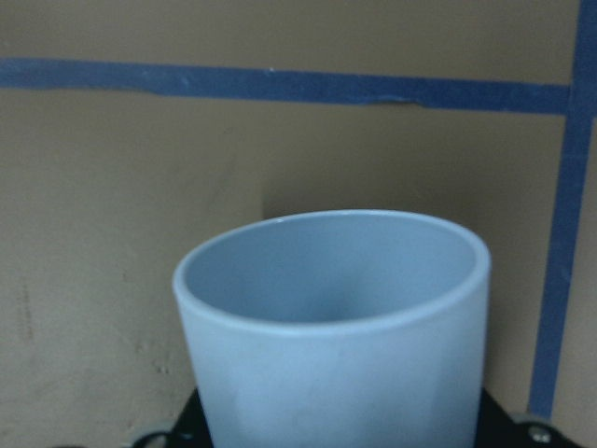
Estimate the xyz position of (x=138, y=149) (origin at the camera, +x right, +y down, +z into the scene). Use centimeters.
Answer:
(-5.5, -2.6, 14.7)

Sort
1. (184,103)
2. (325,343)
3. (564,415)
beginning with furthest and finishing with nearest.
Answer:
(564,415) > (184,103) > (325,343)

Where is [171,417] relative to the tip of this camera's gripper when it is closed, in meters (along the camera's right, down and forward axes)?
(-0.061, 0.014, 0.002)

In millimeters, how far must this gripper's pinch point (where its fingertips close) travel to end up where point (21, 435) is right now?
118

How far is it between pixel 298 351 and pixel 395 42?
10.7 centimetres

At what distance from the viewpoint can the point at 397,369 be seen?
95 millimetres

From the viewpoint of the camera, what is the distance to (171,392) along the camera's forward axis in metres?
0.161

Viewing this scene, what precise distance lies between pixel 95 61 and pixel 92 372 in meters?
0.110

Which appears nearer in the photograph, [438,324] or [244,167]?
[438,324]

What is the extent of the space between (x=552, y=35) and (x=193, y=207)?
0.135 m

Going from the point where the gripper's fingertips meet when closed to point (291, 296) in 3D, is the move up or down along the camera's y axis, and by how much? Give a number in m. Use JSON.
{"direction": "up", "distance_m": 0.034}

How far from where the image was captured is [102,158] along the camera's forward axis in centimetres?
14.7

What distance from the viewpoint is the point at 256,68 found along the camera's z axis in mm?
144

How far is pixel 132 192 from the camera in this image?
0.149 meters

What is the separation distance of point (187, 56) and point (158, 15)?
0.051 feet

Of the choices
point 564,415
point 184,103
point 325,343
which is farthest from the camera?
point 564,415

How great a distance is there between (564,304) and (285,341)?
12.3cm

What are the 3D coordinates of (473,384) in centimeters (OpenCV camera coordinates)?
(4.7, 4.3, 11.8)

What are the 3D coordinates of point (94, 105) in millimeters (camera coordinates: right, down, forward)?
(-68, -40, 144)

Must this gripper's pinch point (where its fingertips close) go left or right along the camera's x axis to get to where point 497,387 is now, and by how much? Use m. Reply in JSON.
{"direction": "right", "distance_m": 0.064}

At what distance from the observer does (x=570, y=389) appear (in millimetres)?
166

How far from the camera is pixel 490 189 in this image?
0.153 m

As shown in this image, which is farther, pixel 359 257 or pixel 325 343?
pixel 359 257

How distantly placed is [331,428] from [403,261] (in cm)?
6.5

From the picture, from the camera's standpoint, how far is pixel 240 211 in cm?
15.1

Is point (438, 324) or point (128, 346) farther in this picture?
point (128, 346)

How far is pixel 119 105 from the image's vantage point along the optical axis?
0.473 feet
